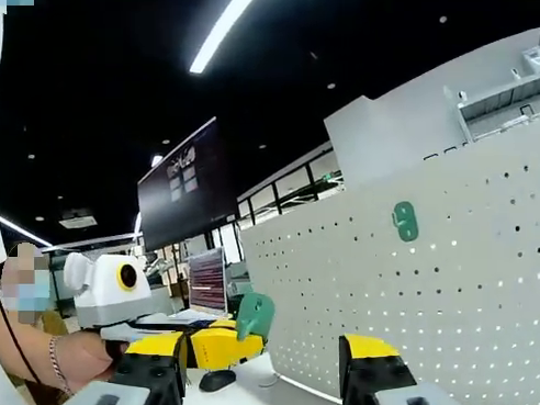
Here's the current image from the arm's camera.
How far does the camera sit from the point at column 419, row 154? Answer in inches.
86.4 in
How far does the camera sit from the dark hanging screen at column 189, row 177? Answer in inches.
30.8 in
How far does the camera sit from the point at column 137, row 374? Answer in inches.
2.1 in
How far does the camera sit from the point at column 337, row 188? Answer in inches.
145.2 in
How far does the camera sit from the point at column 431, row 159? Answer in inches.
7.9 in
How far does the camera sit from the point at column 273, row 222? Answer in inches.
16.7 in
